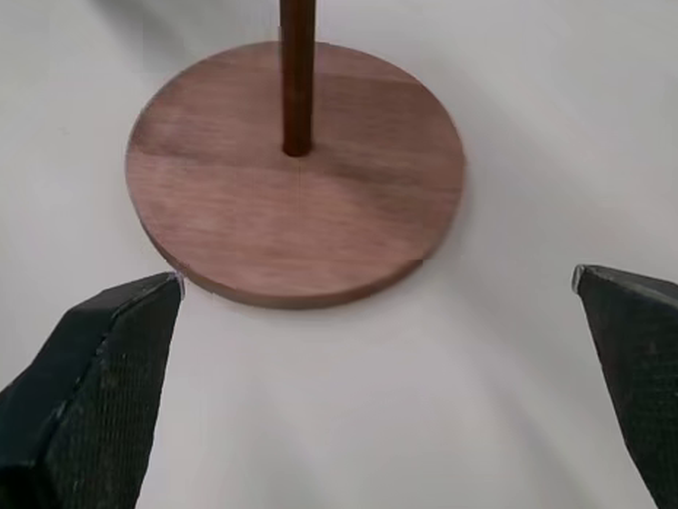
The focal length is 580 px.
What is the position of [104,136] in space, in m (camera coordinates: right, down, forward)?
(-0.103, -0.052, 0.248)

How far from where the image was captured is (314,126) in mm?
248

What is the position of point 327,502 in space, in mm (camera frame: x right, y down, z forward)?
(-4, 73, 172)

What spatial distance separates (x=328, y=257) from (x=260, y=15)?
16.2 centimetres

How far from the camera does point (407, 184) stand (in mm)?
235

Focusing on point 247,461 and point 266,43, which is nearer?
point 247,461

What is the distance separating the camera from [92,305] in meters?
0.079

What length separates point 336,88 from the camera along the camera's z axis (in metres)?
0.262

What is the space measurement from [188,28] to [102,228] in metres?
0.129

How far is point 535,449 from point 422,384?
0.132 feet

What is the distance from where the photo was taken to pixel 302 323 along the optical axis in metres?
0.208

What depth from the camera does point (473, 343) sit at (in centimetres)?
20.7

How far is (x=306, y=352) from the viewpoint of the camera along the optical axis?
0.661 feet

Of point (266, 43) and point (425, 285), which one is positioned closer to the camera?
point (425, 285)

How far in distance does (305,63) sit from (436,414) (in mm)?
127

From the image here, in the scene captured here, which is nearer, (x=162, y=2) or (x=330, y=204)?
(x=330, y=204)

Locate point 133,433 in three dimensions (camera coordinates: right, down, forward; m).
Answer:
(-0.028, 0.024, 0.078)

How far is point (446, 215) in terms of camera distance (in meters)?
0.229

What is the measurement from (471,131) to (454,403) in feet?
0.429

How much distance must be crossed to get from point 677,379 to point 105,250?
0.640 ft

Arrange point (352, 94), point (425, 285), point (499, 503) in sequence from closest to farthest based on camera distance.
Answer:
point (499, 503)
point (425, 285)
point (352, 94)

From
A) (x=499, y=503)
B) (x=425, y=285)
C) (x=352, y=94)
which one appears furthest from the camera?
(x=352, y=94)

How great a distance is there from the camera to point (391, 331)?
208 mm
